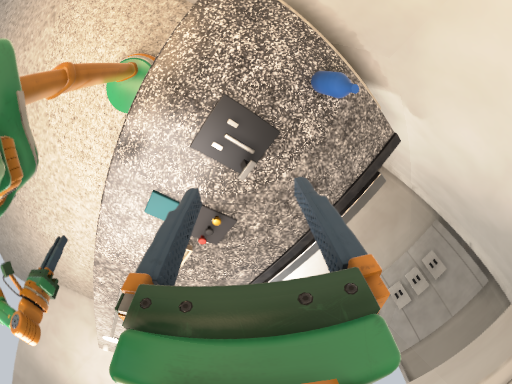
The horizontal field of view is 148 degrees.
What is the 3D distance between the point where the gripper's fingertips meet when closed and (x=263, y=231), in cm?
55.5

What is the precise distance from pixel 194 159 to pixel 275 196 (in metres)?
0.27

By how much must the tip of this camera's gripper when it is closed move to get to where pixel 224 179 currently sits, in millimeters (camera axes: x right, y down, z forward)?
(-81, -35, 387)

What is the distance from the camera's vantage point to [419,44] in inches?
9.11

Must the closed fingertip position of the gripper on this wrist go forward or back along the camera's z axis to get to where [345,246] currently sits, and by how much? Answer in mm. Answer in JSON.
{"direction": "back", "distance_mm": 85}

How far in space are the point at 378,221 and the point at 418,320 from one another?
989 millimetres

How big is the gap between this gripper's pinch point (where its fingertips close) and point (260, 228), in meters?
0.54

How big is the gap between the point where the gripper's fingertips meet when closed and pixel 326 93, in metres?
0.37

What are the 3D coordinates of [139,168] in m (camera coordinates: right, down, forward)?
(-0.322, -0.065, 0.480)

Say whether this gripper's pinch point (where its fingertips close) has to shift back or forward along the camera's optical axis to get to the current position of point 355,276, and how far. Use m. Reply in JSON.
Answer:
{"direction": "back", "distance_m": 0.112}

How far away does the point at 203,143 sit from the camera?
0.48 m

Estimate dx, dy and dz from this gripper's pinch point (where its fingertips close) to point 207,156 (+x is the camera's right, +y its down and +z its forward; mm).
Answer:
(-120, -93, 338)

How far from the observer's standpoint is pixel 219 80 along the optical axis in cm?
40.4

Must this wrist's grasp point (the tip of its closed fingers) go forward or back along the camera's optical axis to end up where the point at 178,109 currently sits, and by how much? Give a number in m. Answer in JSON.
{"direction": "forward", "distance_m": 0.253}

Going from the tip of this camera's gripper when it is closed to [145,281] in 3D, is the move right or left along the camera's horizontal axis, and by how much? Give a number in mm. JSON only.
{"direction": "left", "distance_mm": 40}

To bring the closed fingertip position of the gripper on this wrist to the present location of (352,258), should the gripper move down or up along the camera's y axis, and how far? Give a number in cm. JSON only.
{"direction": "down", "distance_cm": 2.9}

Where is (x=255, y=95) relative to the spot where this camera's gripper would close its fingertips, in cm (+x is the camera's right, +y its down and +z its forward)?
(0.7, -23.3, 27.2)

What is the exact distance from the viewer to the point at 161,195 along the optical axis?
1.731 ft

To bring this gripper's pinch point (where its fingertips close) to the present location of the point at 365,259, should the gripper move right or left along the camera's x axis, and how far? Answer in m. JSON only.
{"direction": "right", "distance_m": 0.054}

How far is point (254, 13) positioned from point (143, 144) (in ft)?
1.39
